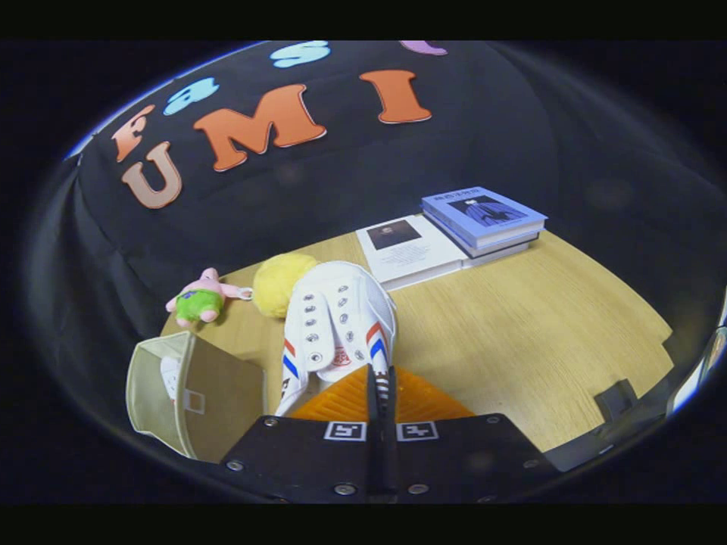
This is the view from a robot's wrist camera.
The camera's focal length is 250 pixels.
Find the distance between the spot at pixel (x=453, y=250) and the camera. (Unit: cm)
46.2 cm.

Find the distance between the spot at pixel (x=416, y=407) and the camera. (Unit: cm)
8.6 cm.

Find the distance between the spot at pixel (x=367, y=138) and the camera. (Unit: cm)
62.7 cm.

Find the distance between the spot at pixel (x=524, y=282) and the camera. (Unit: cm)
37.5 cm.

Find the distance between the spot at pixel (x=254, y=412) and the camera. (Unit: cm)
28.2 cm.

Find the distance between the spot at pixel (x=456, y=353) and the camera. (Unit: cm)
30.1 cm.

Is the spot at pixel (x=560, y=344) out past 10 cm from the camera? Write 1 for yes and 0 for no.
1

